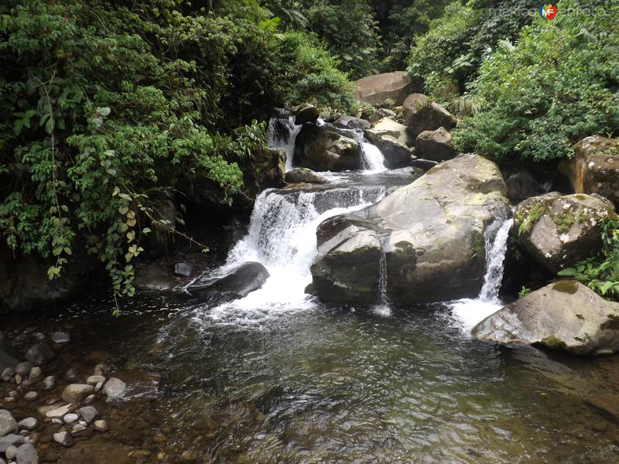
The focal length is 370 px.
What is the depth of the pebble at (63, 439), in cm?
382.2
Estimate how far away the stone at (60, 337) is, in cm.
565.6
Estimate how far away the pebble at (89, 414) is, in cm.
415.6
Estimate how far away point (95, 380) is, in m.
4.734
